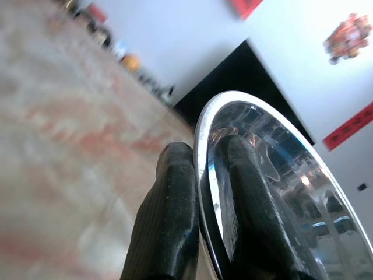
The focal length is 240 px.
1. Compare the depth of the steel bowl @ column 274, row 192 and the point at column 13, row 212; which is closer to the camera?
steel bowl @ column 274, row 192
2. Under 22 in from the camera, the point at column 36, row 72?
yes
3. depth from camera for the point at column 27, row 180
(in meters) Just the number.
0.22
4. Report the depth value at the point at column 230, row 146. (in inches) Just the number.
4
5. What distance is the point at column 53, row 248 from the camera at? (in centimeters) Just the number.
20
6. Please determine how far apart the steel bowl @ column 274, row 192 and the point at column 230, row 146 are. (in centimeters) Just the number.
3
